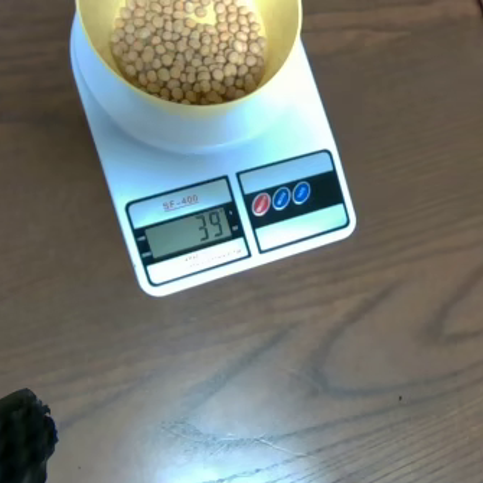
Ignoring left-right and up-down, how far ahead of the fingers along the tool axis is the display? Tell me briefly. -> 21.0 centimetres or so.
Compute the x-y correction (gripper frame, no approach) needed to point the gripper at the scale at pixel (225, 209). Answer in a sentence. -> Go 3.3 centimetres left and 3.3 centimetres down.
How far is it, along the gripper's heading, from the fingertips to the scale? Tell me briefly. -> Around 21.9 centimetres to go.
